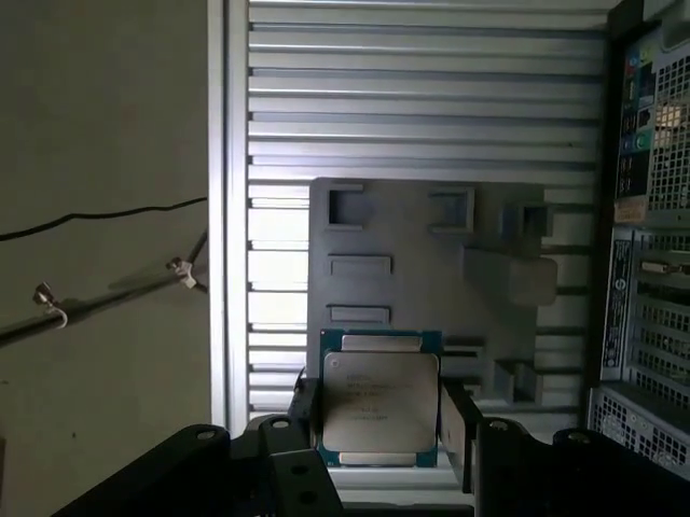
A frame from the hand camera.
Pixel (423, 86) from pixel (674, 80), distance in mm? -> 193
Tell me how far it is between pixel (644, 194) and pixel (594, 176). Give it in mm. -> 59
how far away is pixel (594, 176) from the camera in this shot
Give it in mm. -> 397
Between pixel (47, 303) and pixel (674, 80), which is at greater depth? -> pixel (47, 303)
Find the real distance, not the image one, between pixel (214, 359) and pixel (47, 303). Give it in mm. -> 235
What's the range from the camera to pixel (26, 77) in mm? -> 1166
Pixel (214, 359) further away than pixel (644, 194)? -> Yes.
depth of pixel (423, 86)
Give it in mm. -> 390
